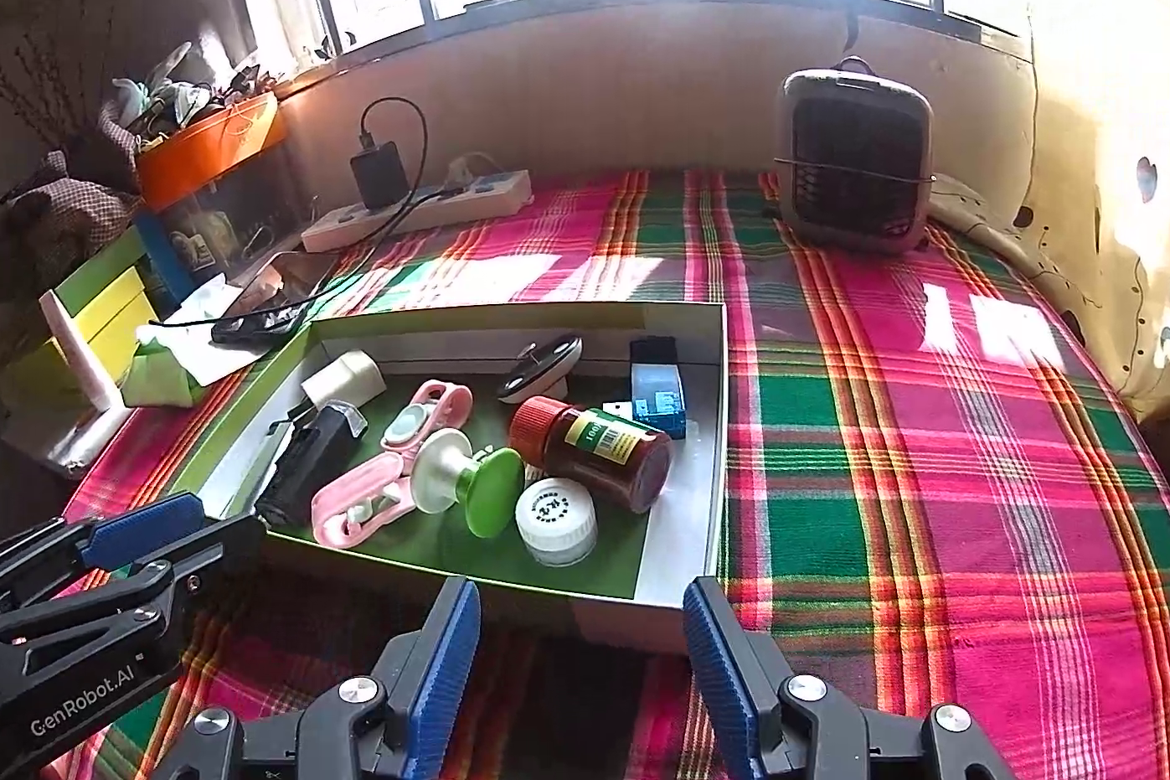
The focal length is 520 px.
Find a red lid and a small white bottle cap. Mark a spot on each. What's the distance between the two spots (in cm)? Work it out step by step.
Red lid: at (535, 415), depth ≈ 19.3 cm
Small white bottle cap: at (554, 513), depth ≈ 17.4 cm
Difference in the image plane ≈ 3.6 cm
Depth difference = 19.3 − 17.4 = 1.9 cm
Total distance = √(difference in the image plane² + depth difference²) = √(3.6² + 1.9²) = 4.1 cm
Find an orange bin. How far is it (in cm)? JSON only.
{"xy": [200, 153], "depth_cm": 39.6}
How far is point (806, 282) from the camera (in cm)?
29.4
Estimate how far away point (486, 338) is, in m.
0.26
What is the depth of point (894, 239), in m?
0.30
